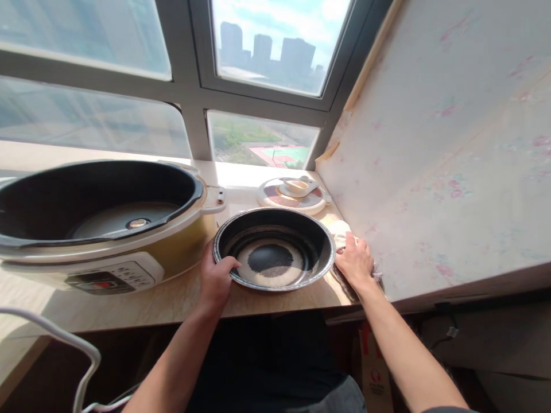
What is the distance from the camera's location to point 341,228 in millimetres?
499

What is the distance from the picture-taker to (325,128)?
72.4 cm

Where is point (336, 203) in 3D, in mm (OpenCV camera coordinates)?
(237, -18, 664)

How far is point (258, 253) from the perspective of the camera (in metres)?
0.458

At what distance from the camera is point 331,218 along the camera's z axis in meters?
0.601

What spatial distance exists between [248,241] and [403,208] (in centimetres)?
38.9

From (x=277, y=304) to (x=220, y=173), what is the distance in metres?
0.673

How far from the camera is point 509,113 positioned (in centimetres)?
20.6

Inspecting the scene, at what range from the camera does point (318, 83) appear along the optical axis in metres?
0.625

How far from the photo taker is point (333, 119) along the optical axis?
692 millimetres

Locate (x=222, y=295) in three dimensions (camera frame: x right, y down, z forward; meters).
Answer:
(-0.075, 0.173, 0.273)

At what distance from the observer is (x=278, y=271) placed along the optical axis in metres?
0.422

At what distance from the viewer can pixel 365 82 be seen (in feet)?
1.648

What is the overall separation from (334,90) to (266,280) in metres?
0.825

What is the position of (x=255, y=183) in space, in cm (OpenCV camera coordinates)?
(-7.8, -12.7, 75.7)

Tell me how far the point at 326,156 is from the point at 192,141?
22.20 inches
